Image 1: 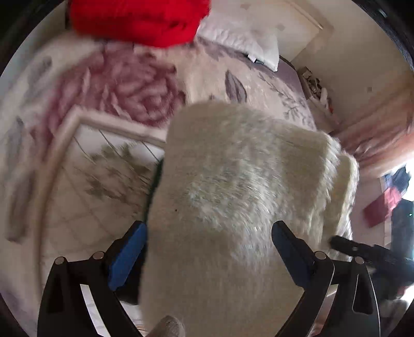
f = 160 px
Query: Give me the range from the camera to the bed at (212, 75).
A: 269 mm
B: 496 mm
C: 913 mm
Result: B
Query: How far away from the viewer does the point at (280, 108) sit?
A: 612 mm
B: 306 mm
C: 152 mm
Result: A
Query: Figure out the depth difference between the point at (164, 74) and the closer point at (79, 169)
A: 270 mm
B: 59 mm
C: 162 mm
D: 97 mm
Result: C
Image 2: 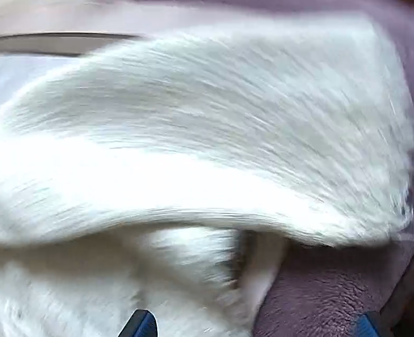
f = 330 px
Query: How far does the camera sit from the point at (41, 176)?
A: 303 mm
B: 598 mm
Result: A
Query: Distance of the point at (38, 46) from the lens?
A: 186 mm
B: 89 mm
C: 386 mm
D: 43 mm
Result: C
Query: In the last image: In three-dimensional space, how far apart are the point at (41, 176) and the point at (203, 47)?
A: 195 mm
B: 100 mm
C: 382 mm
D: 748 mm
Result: A
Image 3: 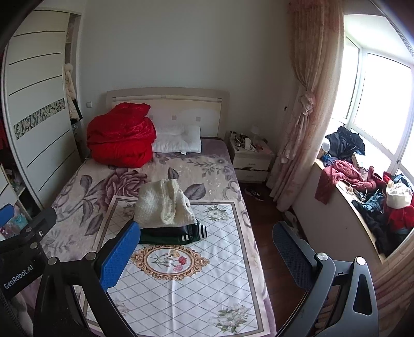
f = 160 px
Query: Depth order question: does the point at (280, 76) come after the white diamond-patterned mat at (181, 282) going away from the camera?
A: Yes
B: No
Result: A
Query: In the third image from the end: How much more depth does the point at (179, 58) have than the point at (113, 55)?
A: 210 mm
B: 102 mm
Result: B
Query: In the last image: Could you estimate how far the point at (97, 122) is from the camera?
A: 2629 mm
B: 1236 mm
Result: B
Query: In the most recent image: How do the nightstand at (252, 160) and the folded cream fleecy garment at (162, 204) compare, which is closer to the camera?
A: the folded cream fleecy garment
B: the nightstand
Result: A
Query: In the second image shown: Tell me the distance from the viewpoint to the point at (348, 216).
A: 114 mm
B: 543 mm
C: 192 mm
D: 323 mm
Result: C
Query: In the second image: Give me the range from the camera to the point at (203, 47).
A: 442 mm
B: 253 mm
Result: B
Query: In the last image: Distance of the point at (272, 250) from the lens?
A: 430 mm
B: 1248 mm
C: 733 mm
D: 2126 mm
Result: B
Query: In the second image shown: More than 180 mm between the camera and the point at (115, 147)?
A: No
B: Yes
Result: B
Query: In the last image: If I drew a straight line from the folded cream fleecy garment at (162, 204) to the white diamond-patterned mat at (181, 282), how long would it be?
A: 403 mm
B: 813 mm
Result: A
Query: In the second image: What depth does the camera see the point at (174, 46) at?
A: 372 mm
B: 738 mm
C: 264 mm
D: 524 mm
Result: C
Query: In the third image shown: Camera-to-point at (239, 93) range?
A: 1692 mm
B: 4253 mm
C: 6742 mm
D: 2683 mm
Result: A
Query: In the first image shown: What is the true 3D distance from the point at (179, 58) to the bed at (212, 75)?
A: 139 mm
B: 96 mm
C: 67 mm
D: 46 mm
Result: A
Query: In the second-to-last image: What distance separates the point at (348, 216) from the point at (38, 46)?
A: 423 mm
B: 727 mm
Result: A
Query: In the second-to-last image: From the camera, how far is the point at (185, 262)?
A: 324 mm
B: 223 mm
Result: B
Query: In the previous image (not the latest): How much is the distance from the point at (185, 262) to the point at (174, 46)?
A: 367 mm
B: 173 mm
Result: B
